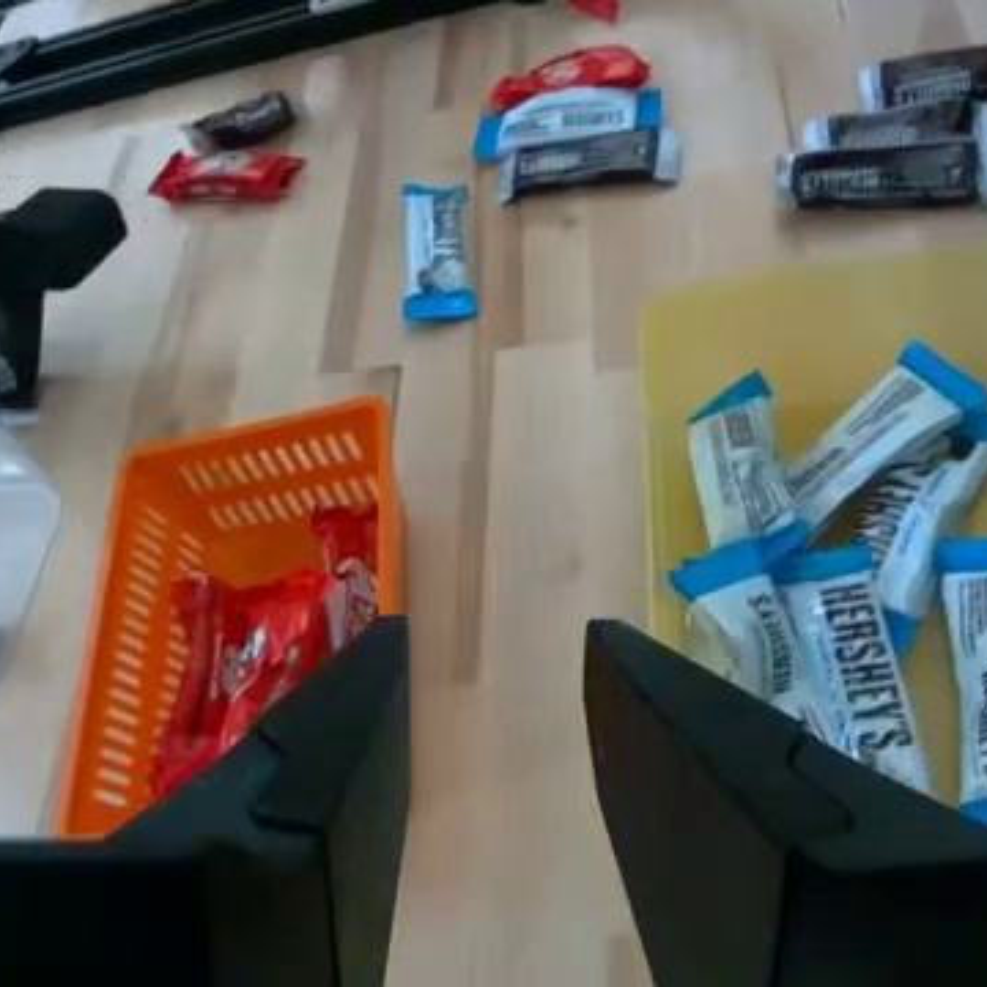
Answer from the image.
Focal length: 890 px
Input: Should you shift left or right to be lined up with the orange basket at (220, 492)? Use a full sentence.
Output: With respect to the fingers, the orange basket at (220, 492) is located on the left.
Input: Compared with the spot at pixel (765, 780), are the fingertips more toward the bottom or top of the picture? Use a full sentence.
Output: The fingertips are closer to the top edge than the spot at pixel (765, 780).
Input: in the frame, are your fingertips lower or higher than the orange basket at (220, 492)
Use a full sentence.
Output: In the frame, the fingertips appear lower than the orange basket at (220, 492).
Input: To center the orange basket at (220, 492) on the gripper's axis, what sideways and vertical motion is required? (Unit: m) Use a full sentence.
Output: The alignment correction needed for the orange basket at (220, 492) in the tool frame is 0.09 m left and 0.07 m down.
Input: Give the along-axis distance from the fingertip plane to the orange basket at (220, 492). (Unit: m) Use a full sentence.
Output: The along-axis distance from the fingertips to the orange basket at (220, 492) works out to 0.25 m.
